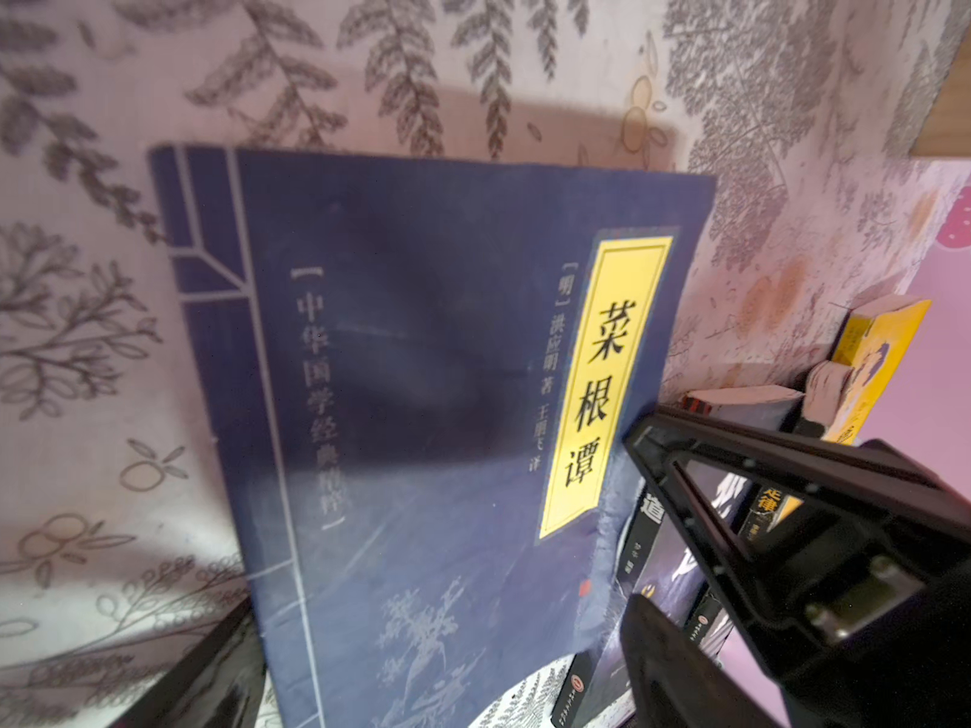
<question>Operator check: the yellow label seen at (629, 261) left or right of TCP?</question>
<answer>Right.</answer>
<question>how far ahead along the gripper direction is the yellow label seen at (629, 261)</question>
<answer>5.6 centimeters.</answer>
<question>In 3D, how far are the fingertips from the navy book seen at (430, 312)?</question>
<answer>6.4 centimeters.</answer>
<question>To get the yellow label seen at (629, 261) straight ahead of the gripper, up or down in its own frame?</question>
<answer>Up.</answer>
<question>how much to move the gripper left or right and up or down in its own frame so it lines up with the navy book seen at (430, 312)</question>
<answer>0.4 centimeters left; 6.1 centimeters up.</answer>
